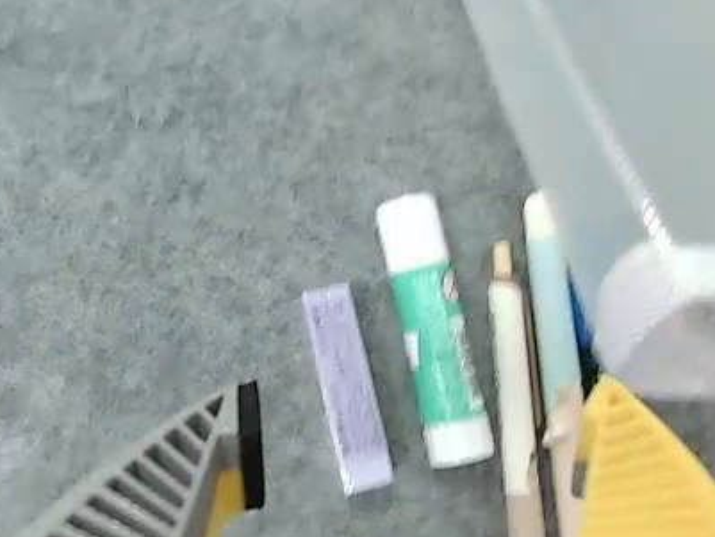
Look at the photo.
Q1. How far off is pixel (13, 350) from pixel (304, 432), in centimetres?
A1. I get 9.1 cm.

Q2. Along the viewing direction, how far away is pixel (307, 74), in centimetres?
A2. Looks like 26.9 cm.

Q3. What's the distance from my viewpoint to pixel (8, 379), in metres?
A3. Around 0.237 m.

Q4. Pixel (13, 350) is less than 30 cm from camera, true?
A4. Yes.

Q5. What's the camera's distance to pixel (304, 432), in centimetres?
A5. Roughly 25.0 cm.

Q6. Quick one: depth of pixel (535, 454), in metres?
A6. Roughly 0.256 m from the viewpoint.

